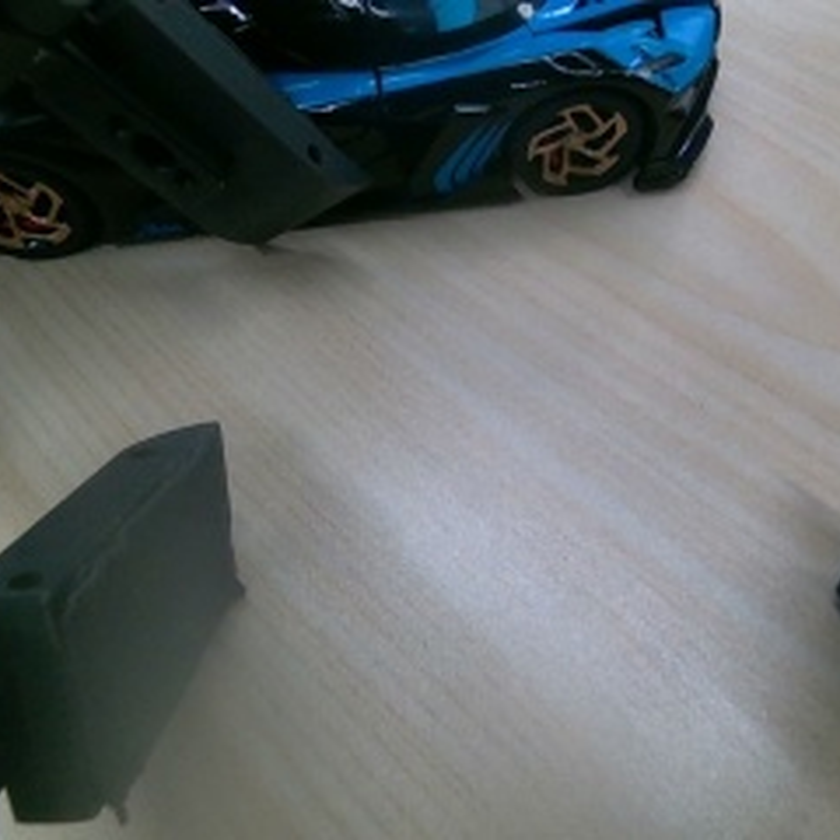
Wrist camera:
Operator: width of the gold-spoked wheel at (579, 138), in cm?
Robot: 2.2 cm
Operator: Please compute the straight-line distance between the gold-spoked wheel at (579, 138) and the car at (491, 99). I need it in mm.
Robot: 17 mm
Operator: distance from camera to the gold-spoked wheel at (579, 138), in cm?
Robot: 12.3 cm
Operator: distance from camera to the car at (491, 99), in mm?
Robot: 115 mm
